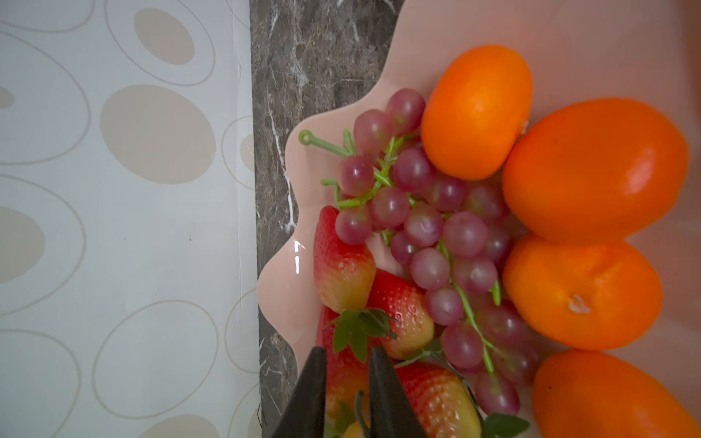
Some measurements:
With only the camera's flash as light, would the strawberry at (344, 263) receive less flash light than the oval yellow-orange fruit at (478, 107)? Return JSON.
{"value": "yes"}
Moving rightward in the image from the oval yellow-orange fruit at (478, 107), is the gripper heading away from or toward the strawberry at (344, 263)? Return JSON.
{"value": "away from"}
Looking at this photo directly, which side of the picture is the pink fruit bowl at (595, 47) on, left or right? Return JSON.
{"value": "right"}
Turning the image 90 degrees counterclockwise, in which half would the pink fruit bowl at (595, 47) land, top or bottom? Return JSON.
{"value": "top"}
If a laser pointer held at the oval yellow-orange fruit at (478, 107) put its dot on the strawberry at (344, 263), in which direction across the image was it shining, right or left? Return JSON.
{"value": "left"}
